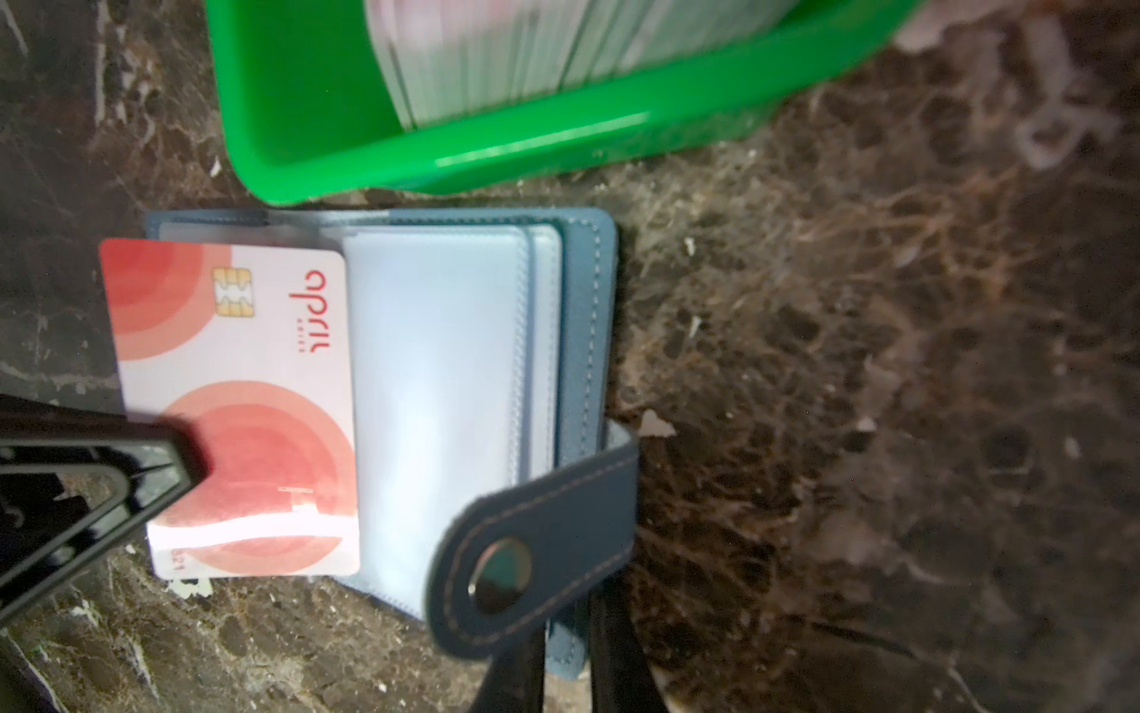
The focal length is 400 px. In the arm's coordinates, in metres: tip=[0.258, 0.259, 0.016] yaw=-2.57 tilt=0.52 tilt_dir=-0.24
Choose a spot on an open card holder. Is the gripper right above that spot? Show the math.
Open card holder: pixel (444, 370)
Where the gripper would land: (575, 581)
Gap right in the picture ≈ -0.029 m
Gap up in the picture ≈ 0.049 m
Picture right, in the arm's axes = (cos(yaw), sin(yaw)) = (cos(-2.57), sin(-2.57)) = (-0.841, -0.541)
Picture up, in the arm's axes = (-sin(yaw), cos(yaw)) = (0.541, -0.841)
Move = gap right × picture right + gap up × picture up = -0.029 × (-0.841, -0.541) + 0.049 × (0.541, -0.841) = (0.051, -0.026) m
Target = tip + move = (0.258, 0.259) + (0.051, -0.026) = (0.309, 0.233) m
Distance to move = √(0.051² + (-0.026)²) = 0.057 m
Lined up (within 0.02 m)? 0.057 ≥ 0.02, so no
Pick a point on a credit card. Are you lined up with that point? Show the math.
Credit card: pixel (247, 370)
Where the gripper would land: (575, 581)
Gap right in the picture ≈ -0.079 m
Gap up in the picture ≈ 0.049 m
Picture right, in the arm's axes = (cos(yaw), sin(yaw)) = (cos(-2.57), sin(-2.57)) = (-0.841, -0.541)
Picture up, in the arm's axes = (-sin(yaw), cos(yaw)) = (0.541, -0.841)
Move = gap right × picture right + gap up × picture up = -0.079 × (-0.841, -0.541) + 0.049 × (0.541, -0.841) = (0.093, 0.002) m
Target = tip + move = (0.258, 0.259) + (0.093, 0.002) = (0.351, 0.261) m
Distance to move = √(0.093² + 0.002²) = 0.093 m
Lined up (within 0.02 m)? 0.093 ≥ 0.02, so no
